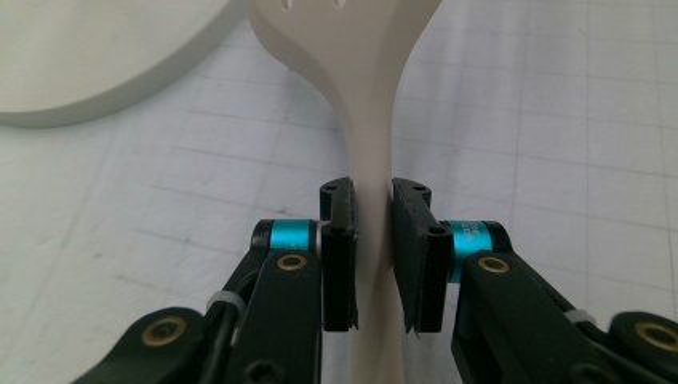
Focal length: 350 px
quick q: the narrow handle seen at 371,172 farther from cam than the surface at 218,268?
No.

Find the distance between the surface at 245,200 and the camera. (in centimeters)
14.3

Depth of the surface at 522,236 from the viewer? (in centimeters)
12.1

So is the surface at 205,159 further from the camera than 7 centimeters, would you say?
Yes.

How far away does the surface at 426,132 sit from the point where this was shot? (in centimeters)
14.1

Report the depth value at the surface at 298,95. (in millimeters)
157

